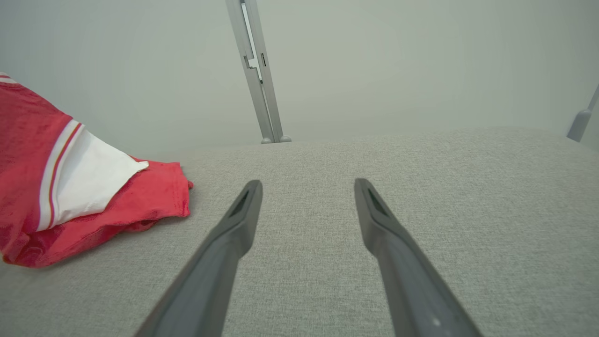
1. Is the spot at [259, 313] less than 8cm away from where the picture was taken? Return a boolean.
False
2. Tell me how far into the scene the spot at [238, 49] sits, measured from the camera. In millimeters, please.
660
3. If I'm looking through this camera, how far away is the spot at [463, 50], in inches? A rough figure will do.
24
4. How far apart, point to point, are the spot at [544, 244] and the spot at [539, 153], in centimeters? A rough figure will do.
18
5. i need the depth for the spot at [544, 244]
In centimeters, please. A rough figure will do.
19
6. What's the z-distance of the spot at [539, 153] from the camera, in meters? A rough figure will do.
0.30
